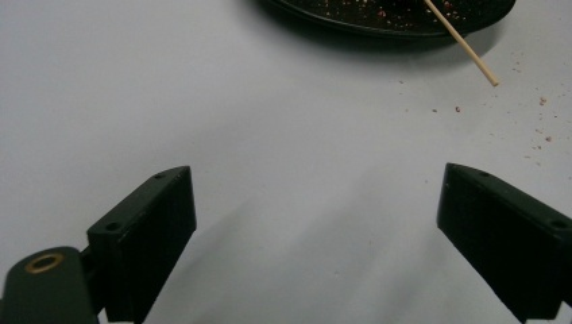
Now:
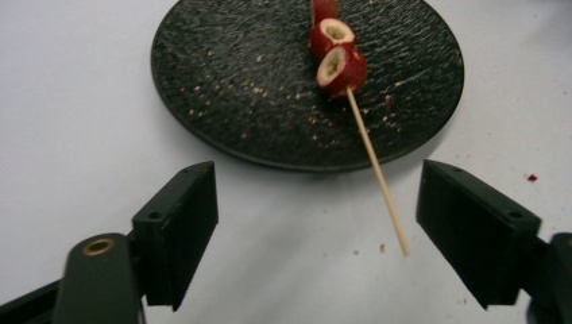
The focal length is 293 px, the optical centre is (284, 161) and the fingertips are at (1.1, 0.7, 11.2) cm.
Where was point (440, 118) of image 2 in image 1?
[501, 10]
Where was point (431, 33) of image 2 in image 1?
out of view
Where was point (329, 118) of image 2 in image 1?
[397, 14]
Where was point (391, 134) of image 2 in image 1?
[457, 22]
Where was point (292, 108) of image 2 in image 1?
[362, 7]
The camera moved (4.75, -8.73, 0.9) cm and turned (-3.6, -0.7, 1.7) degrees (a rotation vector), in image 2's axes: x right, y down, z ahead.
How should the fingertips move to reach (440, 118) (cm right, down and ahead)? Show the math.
Same point in image 1: (501, 10)
Lens distortion: small
Without the rotation = (501, 10) rotated by (3.6, 0.7, -1.7) degrees = (510, -23)
Disparity in y = -23 − 118 = -141 px
Pixels from centre = -23 − 161 = -184 px
Depth = (focal length × move down − pixels from centre × move ahead) / disparity = (293 × (-8.73) − (-184) × 0.9) / (-141) = (-2557.89 − (-165.6)) / (-141) = -2392.29 / (-141) = 17.0 cm
Right of the camera = (x − centre x) × depth / focal length = (440 − 284) × 17.0 / 293 = 9.1 cm
Down from the camera = (y − centre y) × depth / focal length = (118 − 161) × 17.0 / 293 = -2.5 cm
From the fingertips = (right, down, depth) − fingertips = (9.1, -2.5, 17.0) − (1.1, 0.7, 11.2) = (8.0, -3.2, 5.8) cm
Between the fingers? no
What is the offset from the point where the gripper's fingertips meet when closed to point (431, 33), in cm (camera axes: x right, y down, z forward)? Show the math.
Same point in image 1: out of view, so can't triangulate
Depth ≈ 21.0 cm
Right of the camera = (x − centre x) × depth / focal length = (431 − 284) × 21.0 / 293 = 10.5 cm
Down from the camera = (y − centre y) × depth / focal length = (33 − 161) × 21.0 / 293 = -9.2 cm
From the fingertips = (right, down, depth) − fingertips = (10.5, -9.2, 21.0) − (1.1, 0.7, 11.2) = (9.4, -9.9, 9.8) cm
Between the fingers? no
